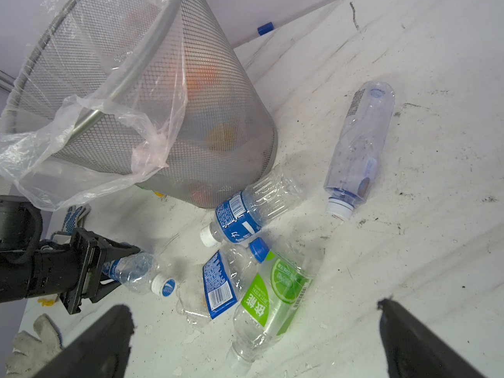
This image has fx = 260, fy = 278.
Operator: How long is the bottle located at (355, 161) at its longest point?
Robot: 7.3 inches
